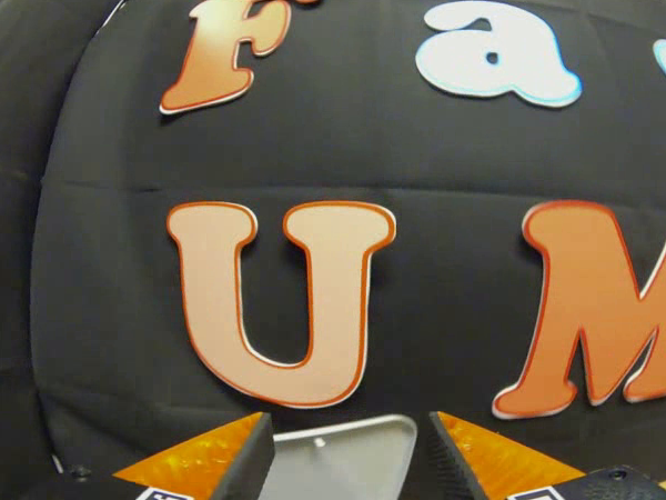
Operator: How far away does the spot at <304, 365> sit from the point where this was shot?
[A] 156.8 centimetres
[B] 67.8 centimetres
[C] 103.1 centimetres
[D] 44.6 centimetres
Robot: D
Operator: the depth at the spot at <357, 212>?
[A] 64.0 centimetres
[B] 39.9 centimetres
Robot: B
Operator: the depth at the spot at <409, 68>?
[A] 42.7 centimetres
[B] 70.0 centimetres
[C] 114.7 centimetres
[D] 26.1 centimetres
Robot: A
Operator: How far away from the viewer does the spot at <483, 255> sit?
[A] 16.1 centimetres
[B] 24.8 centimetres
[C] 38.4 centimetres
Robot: C
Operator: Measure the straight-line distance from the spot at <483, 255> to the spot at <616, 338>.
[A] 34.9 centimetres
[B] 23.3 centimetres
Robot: B
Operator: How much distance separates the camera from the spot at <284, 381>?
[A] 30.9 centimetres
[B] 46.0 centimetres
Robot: B
